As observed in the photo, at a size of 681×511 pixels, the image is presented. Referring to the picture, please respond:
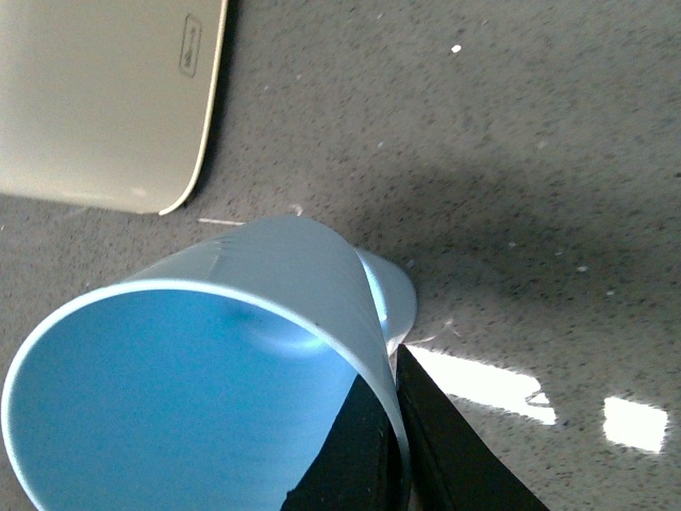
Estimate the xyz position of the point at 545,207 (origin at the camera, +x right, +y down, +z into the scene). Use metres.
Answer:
(0.112, -0.029, 0.230)

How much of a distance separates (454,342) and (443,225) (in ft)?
0.23

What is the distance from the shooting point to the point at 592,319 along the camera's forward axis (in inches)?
8.68

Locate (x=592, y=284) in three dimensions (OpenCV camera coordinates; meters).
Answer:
(0.132, 0.013, 0.221)

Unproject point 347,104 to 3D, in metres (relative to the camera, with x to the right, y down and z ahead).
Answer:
(0.004, -0.104, 0.282)

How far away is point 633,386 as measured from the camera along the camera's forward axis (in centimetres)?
21.3

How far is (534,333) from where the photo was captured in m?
0.23

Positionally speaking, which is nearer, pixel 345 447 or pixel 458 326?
pixel 345 447

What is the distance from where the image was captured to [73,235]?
405 mm

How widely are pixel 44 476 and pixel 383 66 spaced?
266 millimetres

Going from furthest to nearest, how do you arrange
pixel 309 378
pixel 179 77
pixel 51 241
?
pixel 51 241, pixel 179 77, pixel 309 378

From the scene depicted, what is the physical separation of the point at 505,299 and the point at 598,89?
121mm

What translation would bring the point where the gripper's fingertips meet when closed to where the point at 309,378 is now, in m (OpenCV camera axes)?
(-0.020, 0.024, 0.066)

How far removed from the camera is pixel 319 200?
0.29m

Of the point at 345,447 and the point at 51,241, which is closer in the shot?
the point at 345,447

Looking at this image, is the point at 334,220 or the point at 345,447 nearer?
the point at 345,447

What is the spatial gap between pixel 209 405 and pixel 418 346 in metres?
0.15

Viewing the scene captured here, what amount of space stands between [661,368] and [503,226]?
0.340 feet

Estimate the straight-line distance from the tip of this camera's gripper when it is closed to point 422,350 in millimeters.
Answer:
166

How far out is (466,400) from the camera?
9.73 inches

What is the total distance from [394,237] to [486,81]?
0.11 meters

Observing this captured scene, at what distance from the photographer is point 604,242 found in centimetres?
21.8

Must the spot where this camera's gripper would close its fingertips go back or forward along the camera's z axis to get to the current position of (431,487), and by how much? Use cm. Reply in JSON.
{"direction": "back", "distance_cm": 3.5}

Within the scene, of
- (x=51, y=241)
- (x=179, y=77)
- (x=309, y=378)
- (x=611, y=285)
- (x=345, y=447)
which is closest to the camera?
(x=345, y=447)

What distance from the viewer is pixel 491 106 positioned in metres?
0.24

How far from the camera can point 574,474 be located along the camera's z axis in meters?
0.22

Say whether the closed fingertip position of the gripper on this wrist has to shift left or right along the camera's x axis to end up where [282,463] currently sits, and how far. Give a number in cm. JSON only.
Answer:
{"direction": "left", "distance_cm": 2.6}
